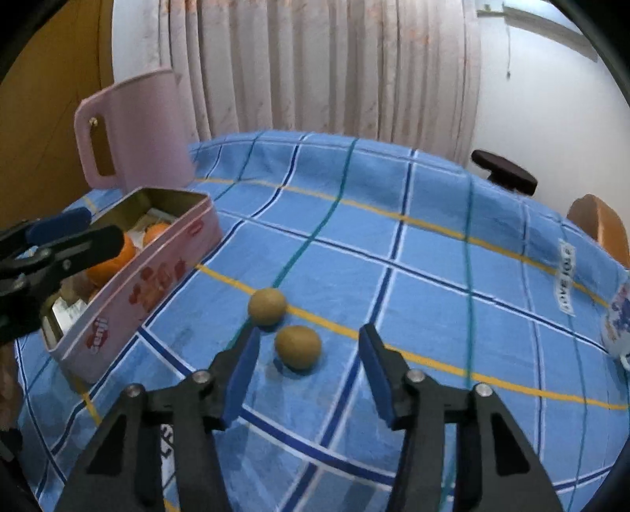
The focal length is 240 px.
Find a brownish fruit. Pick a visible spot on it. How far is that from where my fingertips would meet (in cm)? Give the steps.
Where the fingertips would meet: pixel (309, 336), depth ≈ 12.9 cm
Brownish fruit: pixel (298, 344), depth ≈ 12.8 cm
Ahead = object depth - fingertip depth = 12.8 - 12.9 = -0.1 cm
Right of the fingertips ≈ -0.6 cm
Down from the fingertips ≈ 0.4 cm
Distance = √(ahead² + right² + down²) = √((-0.1)² + (-0.6)² + 0.4²) = 0.7 cm
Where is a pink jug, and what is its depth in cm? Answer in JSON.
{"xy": [141, 111], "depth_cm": 22.4}
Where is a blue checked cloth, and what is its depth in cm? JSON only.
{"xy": [403, 242], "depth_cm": 22.1}
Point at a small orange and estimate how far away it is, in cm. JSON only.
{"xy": [101, 272], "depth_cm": 12.4}
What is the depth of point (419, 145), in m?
1.462
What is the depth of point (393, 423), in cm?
6.1
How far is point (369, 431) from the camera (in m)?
0.106
